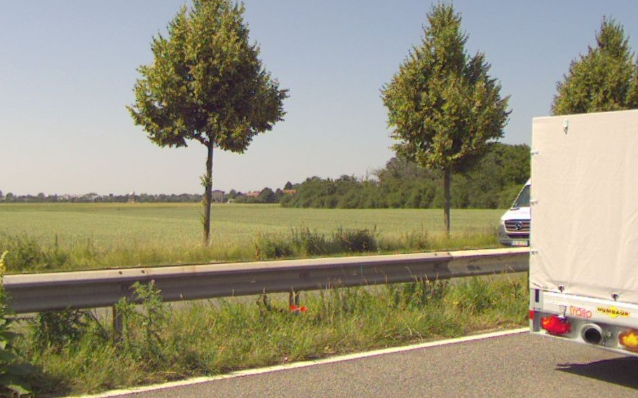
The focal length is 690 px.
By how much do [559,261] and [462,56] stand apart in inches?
1071

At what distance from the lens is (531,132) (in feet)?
20.0

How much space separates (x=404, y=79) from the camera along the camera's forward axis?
31019 mm

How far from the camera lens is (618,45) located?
127 ft

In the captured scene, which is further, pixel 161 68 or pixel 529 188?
pixel 161 68

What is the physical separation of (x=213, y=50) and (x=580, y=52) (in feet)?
81.2

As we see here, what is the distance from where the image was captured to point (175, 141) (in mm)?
22791

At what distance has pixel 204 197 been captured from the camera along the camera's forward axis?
77.8 ft

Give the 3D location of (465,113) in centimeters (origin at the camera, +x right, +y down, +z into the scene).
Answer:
(568, -329, 2891)

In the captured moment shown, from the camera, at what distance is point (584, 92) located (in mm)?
39467

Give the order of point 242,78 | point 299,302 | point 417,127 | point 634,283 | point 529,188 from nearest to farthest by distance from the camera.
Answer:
point 634,283, point 529,188, point 299,302, point 242,78, point 417,127

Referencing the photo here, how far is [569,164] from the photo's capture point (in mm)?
5902

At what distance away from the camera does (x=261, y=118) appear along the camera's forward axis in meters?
24.6

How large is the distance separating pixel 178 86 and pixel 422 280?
51.8 ft

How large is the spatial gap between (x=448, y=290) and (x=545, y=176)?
3727mm

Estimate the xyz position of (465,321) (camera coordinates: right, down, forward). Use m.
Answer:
(1.54, 1.27, 7.89)

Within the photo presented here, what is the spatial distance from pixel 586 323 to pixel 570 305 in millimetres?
175

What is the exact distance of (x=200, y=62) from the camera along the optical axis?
71.4 ft

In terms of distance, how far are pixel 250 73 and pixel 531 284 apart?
18347 mm

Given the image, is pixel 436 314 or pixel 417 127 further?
pixel 417 127

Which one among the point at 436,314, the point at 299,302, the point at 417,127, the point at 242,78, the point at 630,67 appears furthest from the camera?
the point at 630,67

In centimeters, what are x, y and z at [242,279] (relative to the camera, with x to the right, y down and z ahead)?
(-76, 76, 677)

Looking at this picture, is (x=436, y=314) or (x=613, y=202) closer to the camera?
(x=613, y=202)
